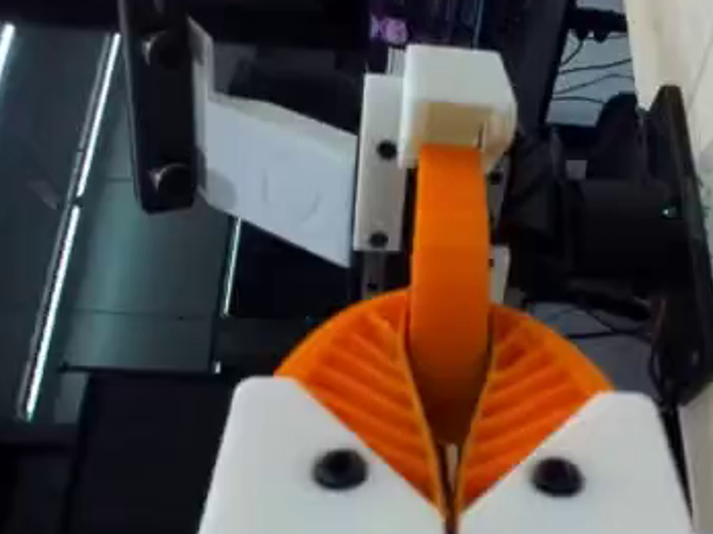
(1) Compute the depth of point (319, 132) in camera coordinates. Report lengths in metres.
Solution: 0.336m from the camera.
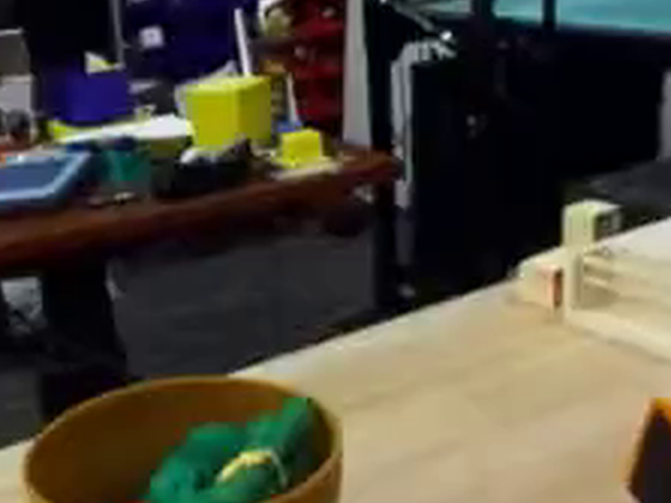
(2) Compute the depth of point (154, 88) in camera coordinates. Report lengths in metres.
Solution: 2.451m from the camera.
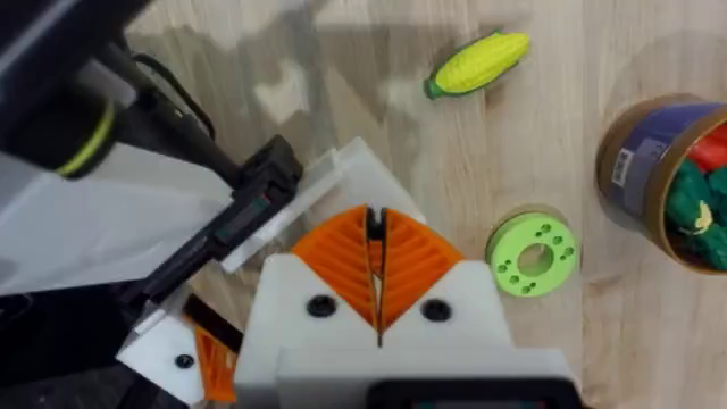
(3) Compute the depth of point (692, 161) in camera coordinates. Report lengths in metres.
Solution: 0.328m from the camera.
